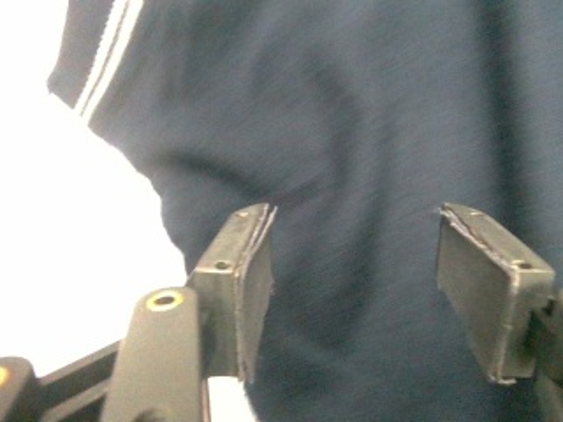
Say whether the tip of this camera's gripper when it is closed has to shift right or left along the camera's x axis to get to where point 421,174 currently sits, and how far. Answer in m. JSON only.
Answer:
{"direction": "right", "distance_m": 0.043}

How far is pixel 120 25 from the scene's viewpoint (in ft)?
0.624

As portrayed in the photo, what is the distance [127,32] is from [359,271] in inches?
6.16

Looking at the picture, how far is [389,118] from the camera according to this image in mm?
174

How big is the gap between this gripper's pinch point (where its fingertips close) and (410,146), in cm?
7.9

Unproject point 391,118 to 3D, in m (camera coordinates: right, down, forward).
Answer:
(0.051, -0.043, 0.174)

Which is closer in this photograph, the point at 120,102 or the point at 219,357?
the point at 219,357

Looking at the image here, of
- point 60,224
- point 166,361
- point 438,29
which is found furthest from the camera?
point 438,29

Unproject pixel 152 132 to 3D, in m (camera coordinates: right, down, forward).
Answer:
(-0.058, -0.035, 0.178)

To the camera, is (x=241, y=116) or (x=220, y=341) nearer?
(x=220, y=341)

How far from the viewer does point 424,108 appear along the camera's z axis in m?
0.174

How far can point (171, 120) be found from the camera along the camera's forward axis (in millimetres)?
180

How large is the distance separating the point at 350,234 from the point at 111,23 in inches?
6.01

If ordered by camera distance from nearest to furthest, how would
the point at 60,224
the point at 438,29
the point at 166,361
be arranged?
the point at 166,361 → the point at 60,224 → the point at 438,29

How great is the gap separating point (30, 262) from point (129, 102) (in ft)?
0.266

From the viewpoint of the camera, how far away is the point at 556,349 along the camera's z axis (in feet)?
0.200

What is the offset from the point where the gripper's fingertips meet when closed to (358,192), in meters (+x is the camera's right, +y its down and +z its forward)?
(0.014, -0.016, 0.056)

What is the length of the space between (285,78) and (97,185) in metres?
0.095

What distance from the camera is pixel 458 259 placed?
0.293 ft

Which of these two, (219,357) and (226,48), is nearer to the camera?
(219,357)

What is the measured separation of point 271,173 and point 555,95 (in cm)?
13.6

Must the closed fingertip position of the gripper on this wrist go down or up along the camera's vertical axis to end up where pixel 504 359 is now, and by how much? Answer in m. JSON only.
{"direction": "down", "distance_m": 0.022}

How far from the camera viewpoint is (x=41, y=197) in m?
0.164

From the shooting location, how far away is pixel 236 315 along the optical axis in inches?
2.95

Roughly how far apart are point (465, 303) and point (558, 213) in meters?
0.103

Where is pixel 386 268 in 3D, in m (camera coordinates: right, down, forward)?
(0.045, 0.024, 0.160)

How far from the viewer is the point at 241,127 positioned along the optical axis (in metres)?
0.177
